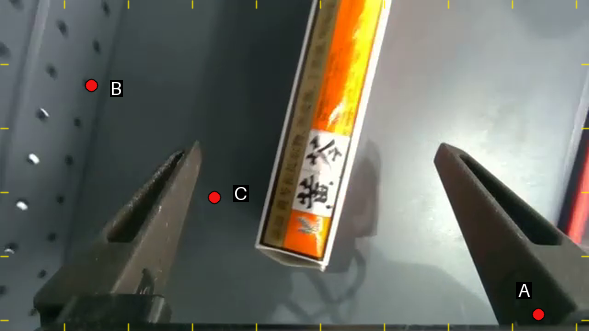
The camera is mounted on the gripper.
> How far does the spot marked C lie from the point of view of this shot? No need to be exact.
Depth: 18 cm.
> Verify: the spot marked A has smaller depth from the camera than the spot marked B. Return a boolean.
True
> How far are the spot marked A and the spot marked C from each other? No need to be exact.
It comes to 16 cm.
